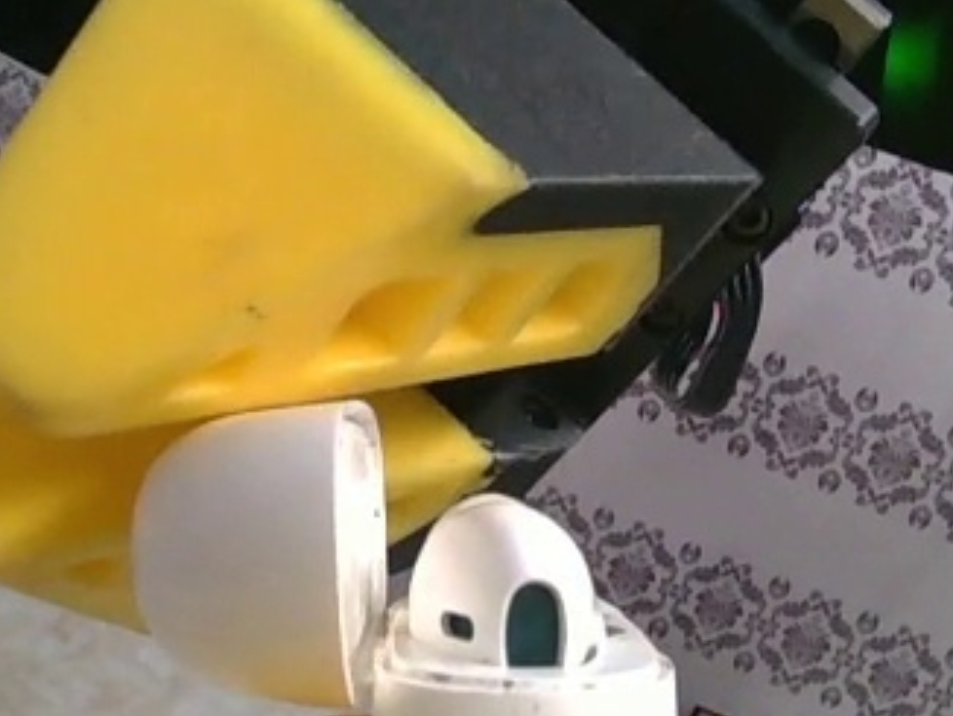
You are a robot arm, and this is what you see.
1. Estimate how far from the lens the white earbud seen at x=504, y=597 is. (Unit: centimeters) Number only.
7
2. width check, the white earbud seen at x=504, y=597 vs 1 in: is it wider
no
